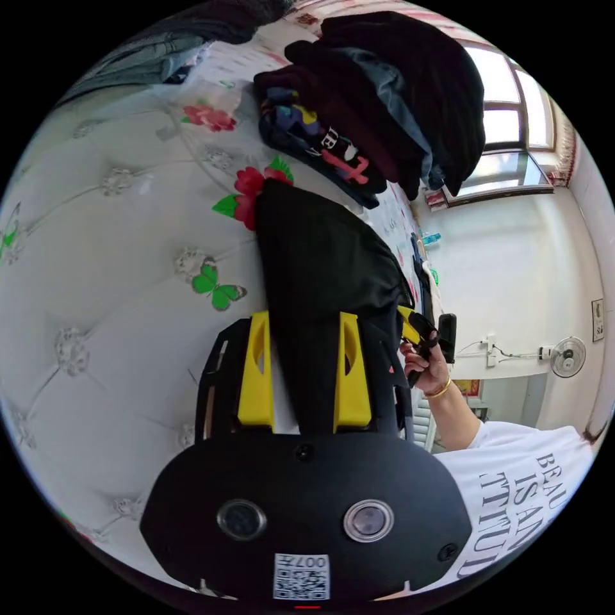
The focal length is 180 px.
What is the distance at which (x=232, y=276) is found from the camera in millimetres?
164

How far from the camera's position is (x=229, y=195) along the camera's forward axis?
0.539 feet

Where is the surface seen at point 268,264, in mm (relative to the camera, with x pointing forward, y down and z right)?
(187, -52, -45)

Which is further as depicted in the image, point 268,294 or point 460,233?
point 460,233

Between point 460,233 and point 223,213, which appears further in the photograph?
point 460,233

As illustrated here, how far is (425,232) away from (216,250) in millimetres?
2321

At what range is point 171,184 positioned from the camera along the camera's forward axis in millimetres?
115

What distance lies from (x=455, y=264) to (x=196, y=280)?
2.284 metres

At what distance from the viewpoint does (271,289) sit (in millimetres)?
187

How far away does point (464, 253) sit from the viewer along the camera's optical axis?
1481 mm

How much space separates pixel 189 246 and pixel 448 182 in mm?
501

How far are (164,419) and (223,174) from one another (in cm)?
25.2

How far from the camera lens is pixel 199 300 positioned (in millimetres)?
138

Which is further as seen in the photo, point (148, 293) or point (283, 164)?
point (283, 164)

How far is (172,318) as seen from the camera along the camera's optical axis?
119 millimetres

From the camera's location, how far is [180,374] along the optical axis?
4.64 inches

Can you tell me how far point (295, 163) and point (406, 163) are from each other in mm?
228

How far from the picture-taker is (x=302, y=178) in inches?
10.49

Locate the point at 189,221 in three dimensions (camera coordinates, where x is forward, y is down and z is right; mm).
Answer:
(132, -83, -112)

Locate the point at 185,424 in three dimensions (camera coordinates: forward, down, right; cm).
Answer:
(11.1, 9.4, -10.4)

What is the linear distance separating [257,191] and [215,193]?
2.38 inches

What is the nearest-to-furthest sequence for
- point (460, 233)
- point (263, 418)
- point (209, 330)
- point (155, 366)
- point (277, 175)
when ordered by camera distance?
point (263, 418) → point (155, 366) → point (209, 330) → point (277, 175) → point (460, 233)

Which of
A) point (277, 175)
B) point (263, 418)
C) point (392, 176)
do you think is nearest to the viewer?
point (263, 418)
